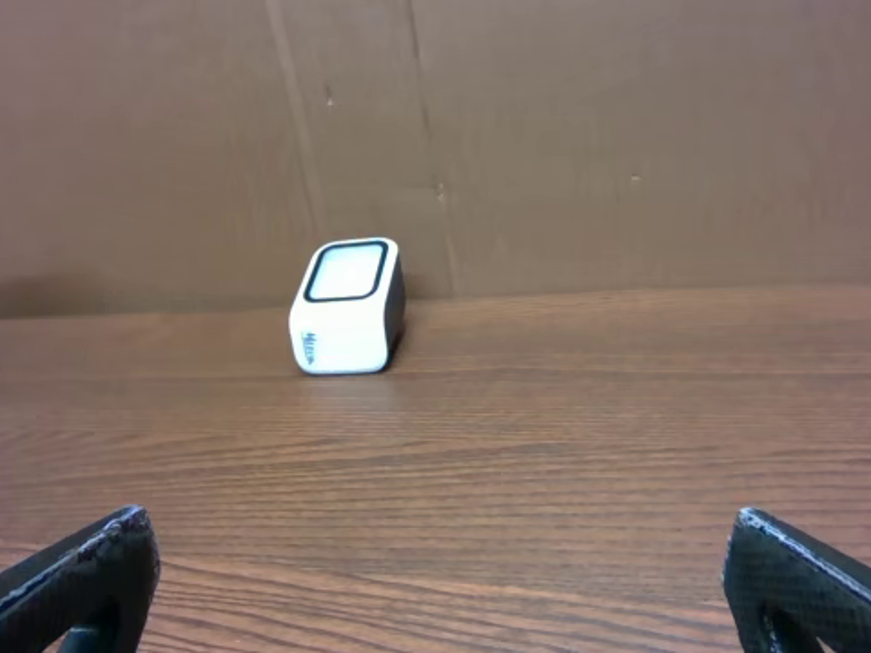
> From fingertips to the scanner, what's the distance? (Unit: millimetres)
438 mm
